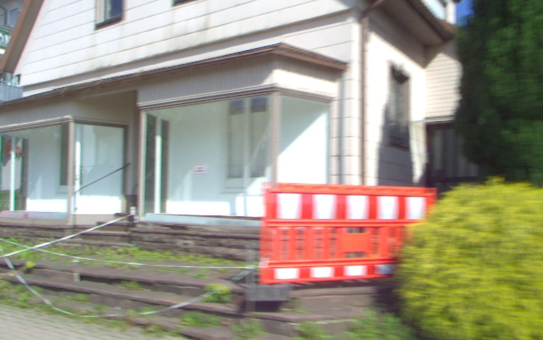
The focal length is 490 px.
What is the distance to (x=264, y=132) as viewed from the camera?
8.64 m

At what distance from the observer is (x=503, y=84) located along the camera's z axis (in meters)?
5.64

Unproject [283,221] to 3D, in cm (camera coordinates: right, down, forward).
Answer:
(12, 50, 492)

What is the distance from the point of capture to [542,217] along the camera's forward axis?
161 inches

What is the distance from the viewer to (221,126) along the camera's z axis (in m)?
9.04

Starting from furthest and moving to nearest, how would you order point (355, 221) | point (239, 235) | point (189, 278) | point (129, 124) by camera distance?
point (129, 124)
point (239, 235)
point (189, 278)
point (355, 221)

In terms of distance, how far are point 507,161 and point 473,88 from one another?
1.11 metres

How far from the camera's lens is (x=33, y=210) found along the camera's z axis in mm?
12554

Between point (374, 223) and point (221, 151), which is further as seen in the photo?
point (221, 151)

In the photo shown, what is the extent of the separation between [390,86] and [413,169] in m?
1.77

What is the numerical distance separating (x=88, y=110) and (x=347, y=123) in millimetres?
5622

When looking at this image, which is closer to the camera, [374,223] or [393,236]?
[374,223]

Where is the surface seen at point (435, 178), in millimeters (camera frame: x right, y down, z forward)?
(3444, 161, 9994)

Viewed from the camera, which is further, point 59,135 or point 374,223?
point 59,135

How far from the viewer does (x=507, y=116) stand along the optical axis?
18.8ft

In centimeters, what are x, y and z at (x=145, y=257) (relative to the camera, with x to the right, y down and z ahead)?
(-203, 137, 794)

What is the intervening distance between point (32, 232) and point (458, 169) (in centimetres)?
893

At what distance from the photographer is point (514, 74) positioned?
560 centimetres

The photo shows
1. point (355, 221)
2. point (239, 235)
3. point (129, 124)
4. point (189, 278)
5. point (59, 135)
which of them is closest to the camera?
point (355, 221)

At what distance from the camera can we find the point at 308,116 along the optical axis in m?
7.94

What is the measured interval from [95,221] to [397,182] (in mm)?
6103

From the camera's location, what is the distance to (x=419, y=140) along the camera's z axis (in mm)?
9920

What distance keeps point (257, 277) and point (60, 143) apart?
7960 millimetres
